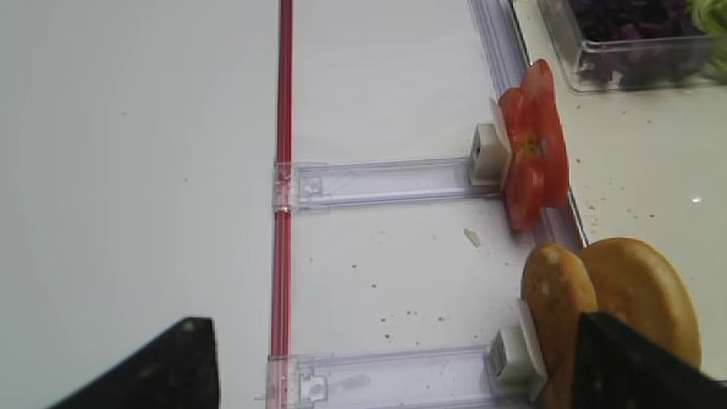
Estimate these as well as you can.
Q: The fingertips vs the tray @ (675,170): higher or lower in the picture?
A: Lower
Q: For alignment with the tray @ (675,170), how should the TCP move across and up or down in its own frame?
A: Right: 0.196 meters and down: 0.050 meters
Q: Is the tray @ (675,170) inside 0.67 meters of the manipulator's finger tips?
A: Yes
